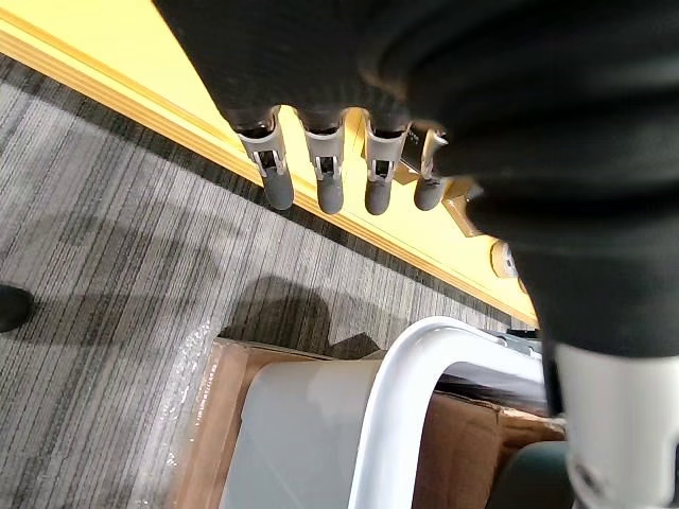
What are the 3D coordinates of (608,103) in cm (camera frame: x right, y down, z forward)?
(3.4, -2.1, 4.2)

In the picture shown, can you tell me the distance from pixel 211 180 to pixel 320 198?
475 millimetres

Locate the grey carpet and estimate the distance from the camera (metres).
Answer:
(97, 244), 0.461 metres

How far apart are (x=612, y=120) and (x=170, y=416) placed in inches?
24.14

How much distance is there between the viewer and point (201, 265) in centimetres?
54.5

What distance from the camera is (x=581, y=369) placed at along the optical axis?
58 mm

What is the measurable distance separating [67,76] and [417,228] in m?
0.495

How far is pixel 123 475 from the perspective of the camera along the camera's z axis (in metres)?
0.458

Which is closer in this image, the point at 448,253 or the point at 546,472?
the point at 546,472

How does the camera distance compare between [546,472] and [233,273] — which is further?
[233,273]

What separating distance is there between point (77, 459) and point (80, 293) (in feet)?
0.739

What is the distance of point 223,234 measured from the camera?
1.876ft

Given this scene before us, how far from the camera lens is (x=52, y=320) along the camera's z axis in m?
0.426

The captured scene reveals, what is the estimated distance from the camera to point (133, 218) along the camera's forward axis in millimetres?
490

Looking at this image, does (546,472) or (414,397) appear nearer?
(546,472)

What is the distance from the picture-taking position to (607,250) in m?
0.047

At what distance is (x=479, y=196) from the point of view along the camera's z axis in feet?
0.219

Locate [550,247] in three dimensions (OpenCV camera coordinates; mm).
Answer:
(32, -3, 52)
